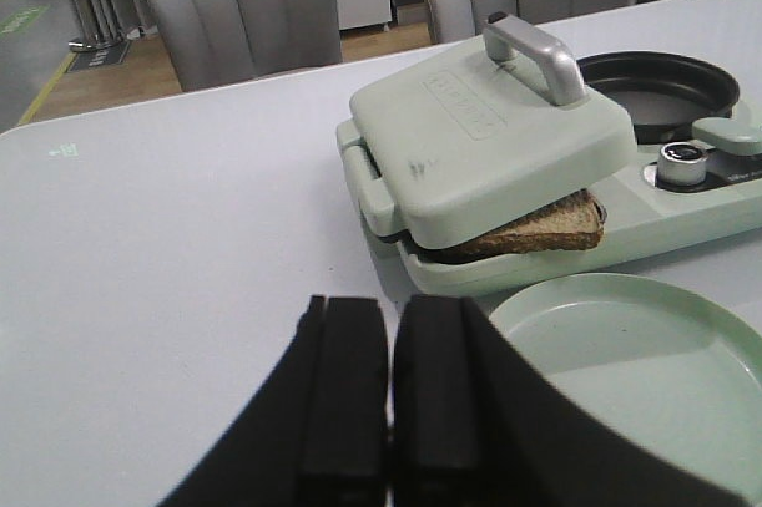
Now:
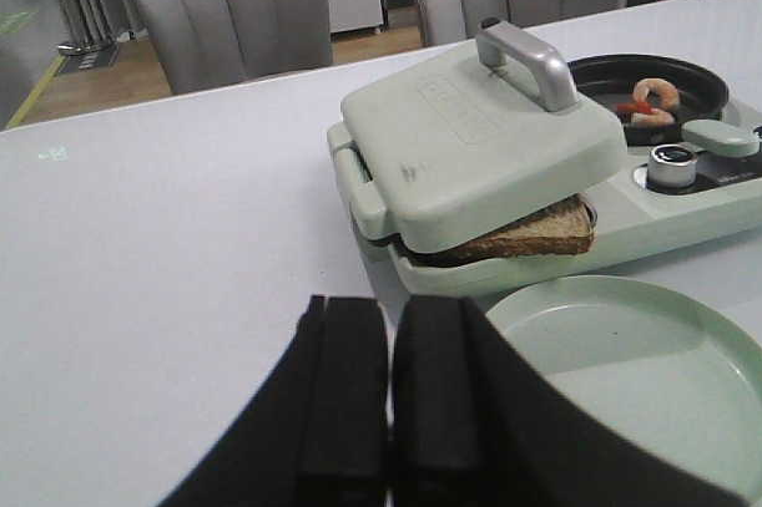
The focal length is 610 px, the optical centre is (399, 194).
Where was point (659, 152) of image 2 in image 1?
[668, 150]
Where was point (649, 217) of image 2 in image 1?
[658, 214]
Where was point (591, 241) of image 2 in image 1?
[601, 236]
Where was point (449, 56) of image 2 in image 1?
[457, 52]
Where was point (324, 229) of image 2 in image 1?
[333, 226]
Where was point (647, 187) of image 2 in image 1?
[657, 185]
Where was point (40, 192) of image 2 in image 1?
[51, 188]
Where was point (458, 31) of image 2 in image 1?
[467, 28]
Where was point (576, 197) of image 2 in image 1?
[584, 192]
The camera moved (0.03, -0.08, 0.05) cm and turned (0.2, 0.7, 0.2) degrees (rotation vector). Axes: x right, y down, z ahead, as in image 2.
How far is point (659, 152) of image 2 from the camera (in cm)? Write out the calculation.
In image 1: (668, 150)
Lens distortion: small
Without the rotation = (668, 150) rotated by (-0.2, -0.7, -0.2) degrees = (659, 151)
Shift in y = 151 - 152 = -1 px, too small to triangulate
Depth by eye ~ 46.0 cm
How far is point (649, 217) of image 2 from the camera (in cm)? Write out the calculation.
In image 1: (658, 214)
Lens distortion: small
Without the rotation = (658, 214) rotated by (-0.2, -0.7, -0.2) degrees = (649, 215)
Shift in y = 215 - 217 = -2 px, too small to triangulate
Depth by eye ~ 43.0 cm
